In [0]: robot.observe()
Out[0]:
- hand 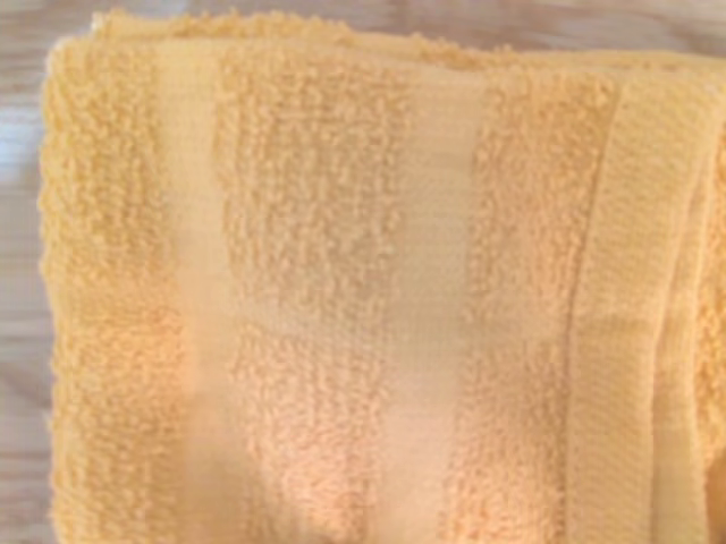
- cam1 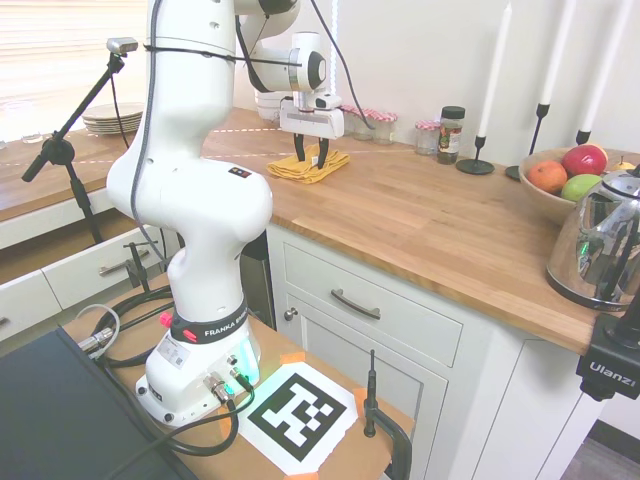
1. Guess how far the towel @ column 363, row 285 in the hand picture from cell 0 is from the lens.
156 millimetres
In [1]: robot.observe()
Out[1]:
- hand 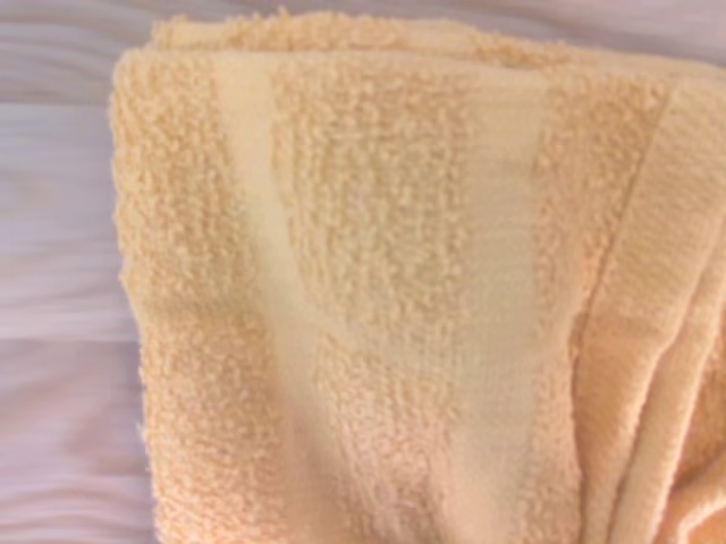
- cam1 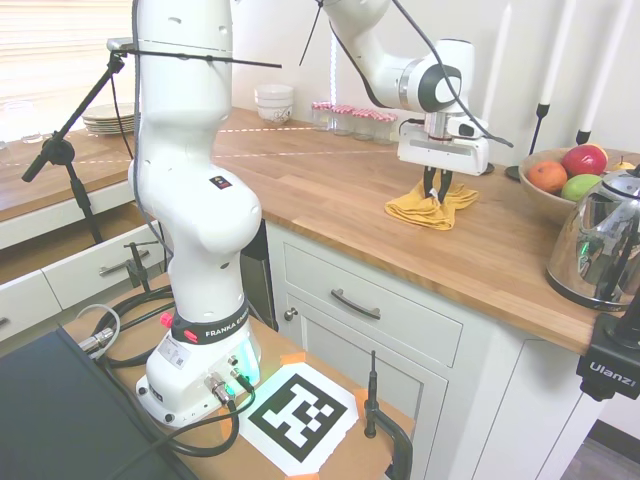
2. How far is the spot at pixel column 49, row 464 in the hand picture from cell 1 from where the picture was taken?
182 millimetres
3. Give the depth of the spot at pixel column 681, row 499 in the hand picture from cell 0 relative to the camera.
168 millimetres
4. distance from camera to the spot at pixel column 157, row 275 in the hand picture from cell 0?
162 millimetres
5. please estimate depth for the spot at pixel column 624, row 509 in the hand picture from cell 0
166 millimetres
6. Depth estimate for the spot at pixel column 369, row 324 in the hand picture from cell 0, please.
158 millimetres
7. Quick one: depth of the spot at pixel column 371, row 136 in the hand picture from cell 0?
152 millimetres
